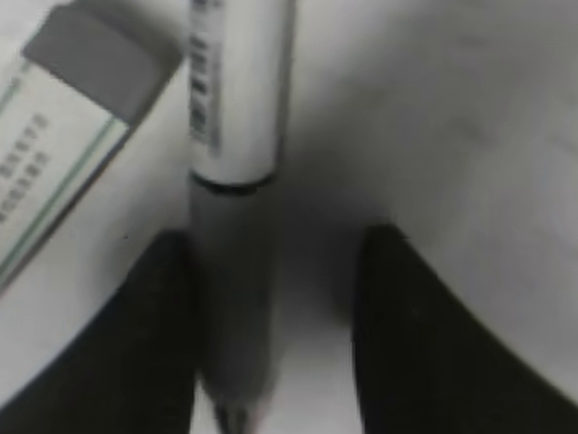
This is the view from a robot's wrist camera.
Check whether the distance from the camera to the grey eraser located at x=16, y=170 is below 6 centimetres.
No.
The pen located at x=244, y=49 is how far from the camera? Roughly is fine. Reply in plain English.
Approximately 9 centimetres.
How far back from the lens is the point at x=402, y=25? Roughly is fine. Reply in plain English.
Somewhere near 10 centimetres.
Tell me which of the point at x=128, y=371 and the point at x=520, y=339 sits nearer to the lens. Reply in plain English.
Pretty sure it's the point at x=128, y=371.
